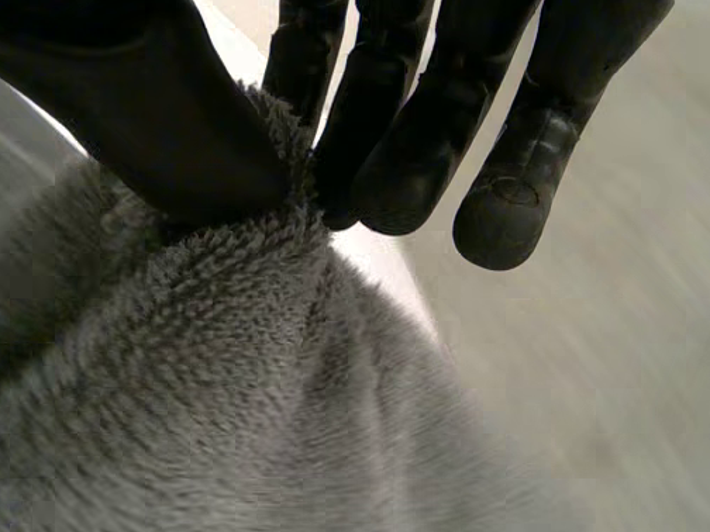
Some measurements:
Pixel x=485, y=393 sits 67 cm from the camera.
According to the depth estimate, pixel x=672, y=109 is 67 cm from the camera.
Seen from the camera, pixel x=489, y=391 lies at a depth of 67 cm.
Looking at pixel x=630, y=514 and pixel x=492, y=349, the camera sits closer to pixel x=630, y=514.
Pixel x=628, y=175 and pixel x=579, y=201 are 6 cm apart.
